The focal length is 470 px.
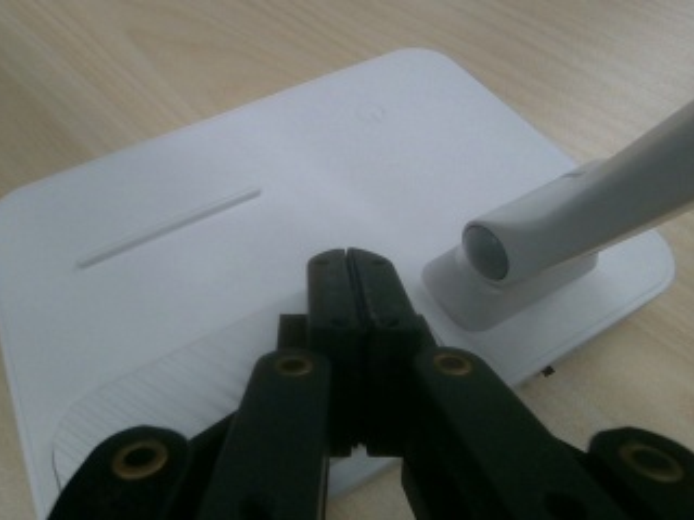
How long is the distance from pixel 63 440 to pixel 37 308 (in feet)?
0.125

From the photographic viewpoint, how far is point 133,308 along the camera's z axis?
0.120m

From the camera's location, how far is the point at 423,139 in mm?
159

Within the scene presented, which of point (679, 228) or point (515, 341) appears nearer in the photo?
point (515, 341)

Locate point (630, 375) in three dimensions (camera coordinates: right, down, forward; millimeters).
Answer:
(78, 32, 138)

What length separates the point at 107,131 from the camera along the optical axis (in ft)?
0.551

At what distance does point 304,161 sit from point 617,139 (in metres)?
0.121

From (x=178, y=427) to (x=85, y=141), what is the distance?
11.8 centimetres

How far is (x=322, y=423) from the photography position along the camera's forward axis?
5.9 cm

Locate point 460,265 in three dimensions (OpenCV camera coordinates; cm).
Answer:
(2.8, 0.1, 12.0)

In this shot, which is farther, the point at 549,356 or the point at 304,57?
the point at 304,57

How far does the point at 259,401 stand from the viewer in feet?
0.205

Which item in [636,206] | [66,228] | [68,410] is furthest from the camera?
[66,228]

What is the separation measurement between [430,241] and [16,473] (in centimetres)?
12.3

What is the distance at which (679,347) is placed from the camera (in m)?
0.144

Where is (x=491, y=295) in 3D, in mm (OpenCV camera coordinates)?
(34, 8, 115)

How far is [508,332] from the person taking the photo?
0.123 metres

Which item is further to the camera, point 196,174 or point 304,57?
point 304,57

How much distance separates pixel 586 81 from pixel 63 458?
22.5 cm

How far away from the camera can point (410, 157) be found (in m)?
0.154

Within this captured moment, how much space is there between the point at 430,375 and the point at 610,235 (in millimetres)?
37

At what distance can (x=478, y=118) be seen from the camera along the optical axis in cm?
16.6

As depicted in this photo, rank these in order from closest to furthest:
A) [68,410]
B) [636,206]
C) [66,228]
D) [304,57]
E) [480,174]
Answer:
[636,206], [68,410], [66,228], [480,174], [304,57]
